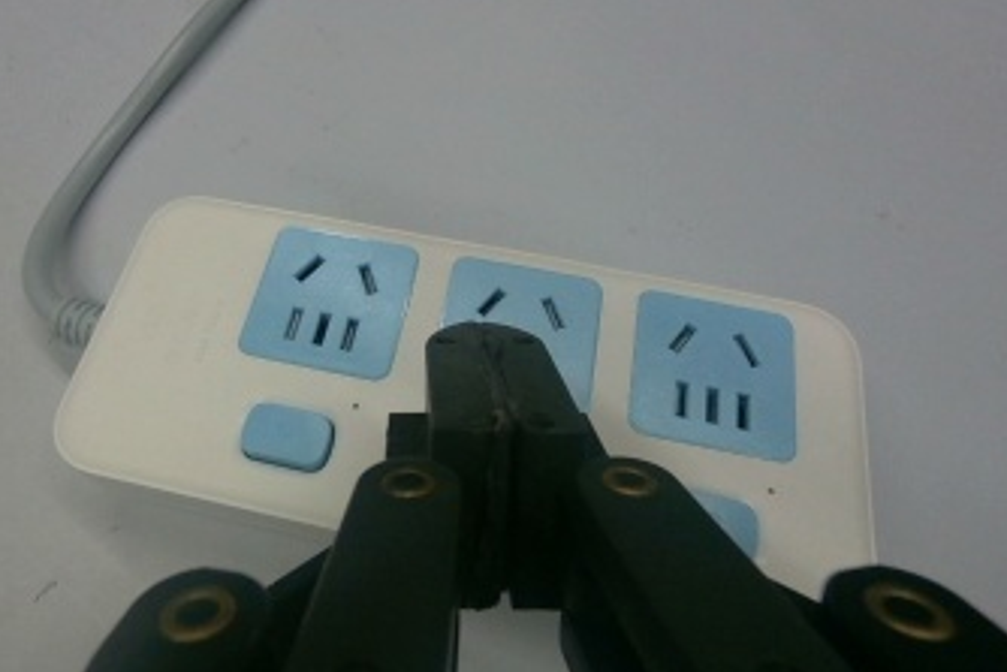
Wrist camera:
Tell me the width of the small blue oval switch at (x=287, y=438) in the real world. 1.2 cm.
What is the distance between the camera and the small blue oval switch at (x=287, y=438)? 13.2 cm.
